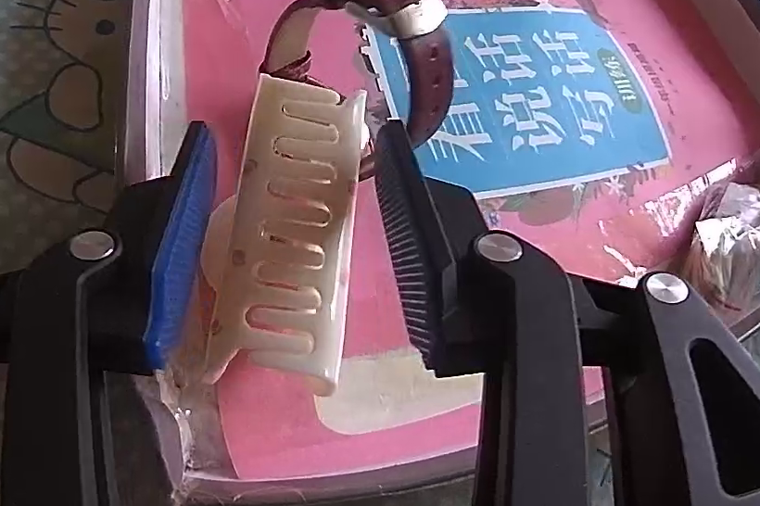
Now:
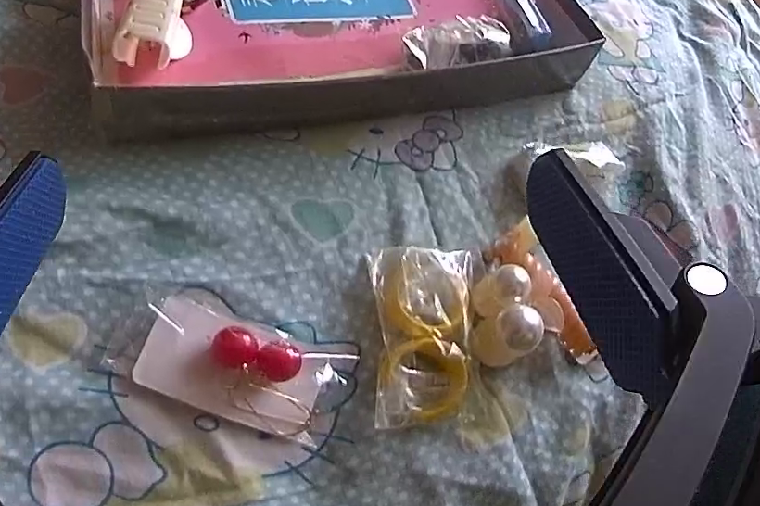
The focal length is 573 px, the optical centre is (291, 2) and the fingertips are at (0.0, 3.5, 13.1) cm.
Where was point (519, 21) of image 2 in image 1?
out of view
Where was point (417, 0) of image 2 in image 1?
[671, 129]
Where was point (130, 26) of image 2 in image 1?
[249, 335]
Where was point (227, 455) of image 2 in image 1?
out of view
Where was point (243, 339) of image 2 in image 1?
out of view
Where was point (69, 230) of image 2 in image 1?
out of view
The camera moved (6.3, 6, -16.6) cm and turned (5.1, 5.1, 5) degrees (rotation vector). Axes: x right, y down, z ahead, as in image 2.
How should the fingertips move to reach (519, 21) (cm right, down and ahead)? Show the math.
Match in image 1: out of view, so can't triangulate
Depth ≈ 32.8 cm
Right of the camera ≈ 13.8 cm
Down from the camera ≈ 1.2 cm
From the fingertips = (right, down, depth) - fingertips = (13.8, 1.2, 32.8) - (0.0, 3.5, 13.1) = (13.8, -2.3, 19.7) cm
Would the fingertips close on that exact spot? no
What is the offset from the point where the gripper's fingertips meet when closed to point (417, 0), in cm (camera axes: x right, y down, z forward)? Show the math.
Match in image 1: (671, 129)
Lens distortion: too large to triangulate
Depth ≈ 37.1 cm
Right of the camera = (x - centre x) × depth / focal length = (417 - 291) × 37.1 / 573 = 8.2 cm
Down from the camera = (y - centre y) × depth / focal length = (0 - 2) × 37.1 / 573 = -0.1 cm
From the fingertips = (right, down, depth) - fingertips = (8.2, -0.1, 37.1) - (0.0, 3.5, 13.1) = (8.2, -3.6, 24.0) cm
Would the fingertips close on that exact spot? no
